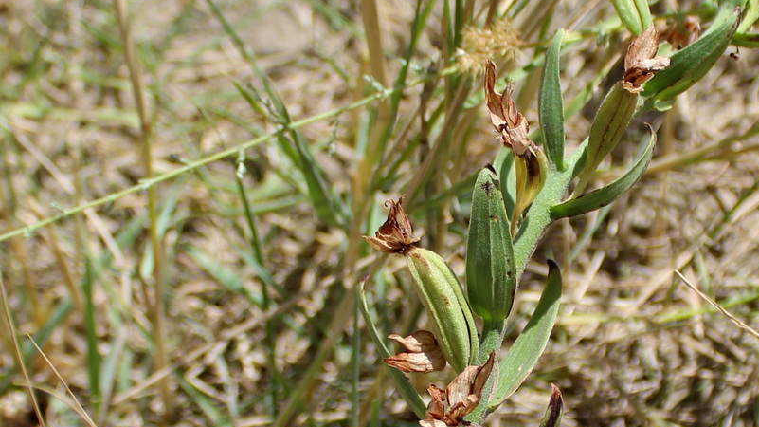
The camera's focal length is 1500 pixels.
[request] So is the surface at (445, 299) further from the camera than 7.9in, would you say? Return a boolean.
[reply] True
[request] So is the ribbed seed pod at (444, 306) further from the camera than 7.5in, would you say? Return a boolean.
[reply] True
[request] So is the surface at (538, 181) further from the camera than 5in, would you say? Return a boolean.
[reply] True
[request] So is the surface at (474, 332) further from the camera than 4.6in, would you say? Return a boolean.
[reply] True
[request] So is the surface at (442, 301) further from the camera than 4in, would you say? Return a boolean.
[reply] True
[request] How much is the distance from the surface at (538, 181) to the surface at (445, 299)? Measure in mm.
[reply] Somewhere around 29mm.
